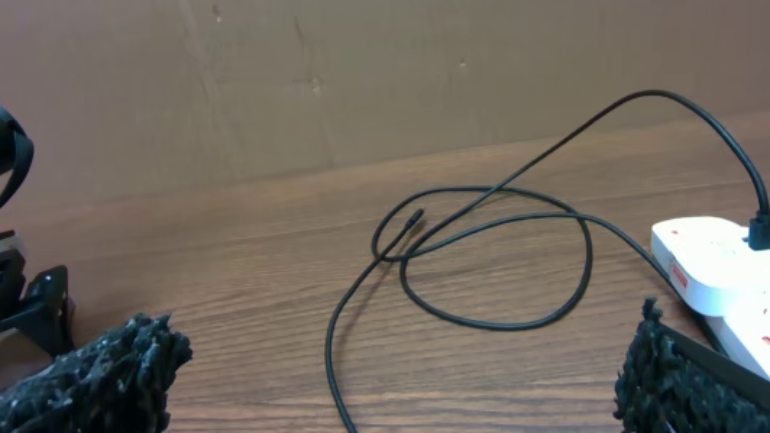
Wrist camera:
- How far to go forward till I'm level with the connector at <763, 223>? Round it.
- 7 in
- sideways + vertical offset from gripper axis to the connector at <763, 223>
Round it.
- right by 8 in / down by 3 in
